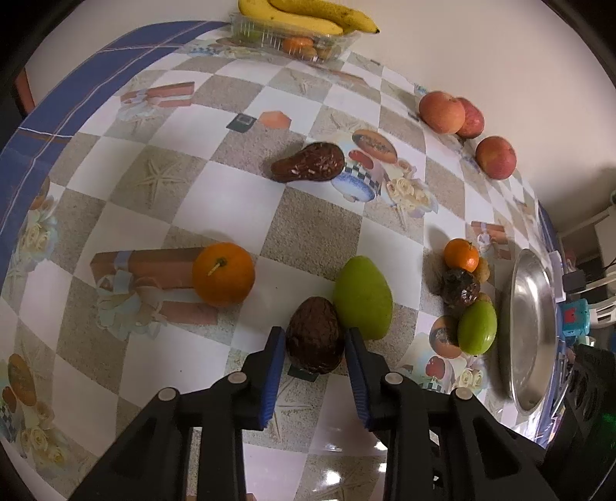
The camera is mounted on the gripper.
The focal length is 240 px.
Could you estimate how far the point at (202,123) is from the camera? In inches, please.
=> Approximately 6.4in.
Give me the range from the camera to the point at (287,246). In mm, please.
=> Its depth is about 159mm.
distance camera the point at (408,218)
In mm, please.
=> Estimated at 202mm.
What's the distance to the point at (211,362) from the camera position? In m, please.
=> Approximately 0.125m.
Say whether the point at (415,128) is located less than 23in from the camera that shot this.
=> Yes.
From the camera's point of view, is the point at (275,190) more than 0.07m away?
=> Yes.
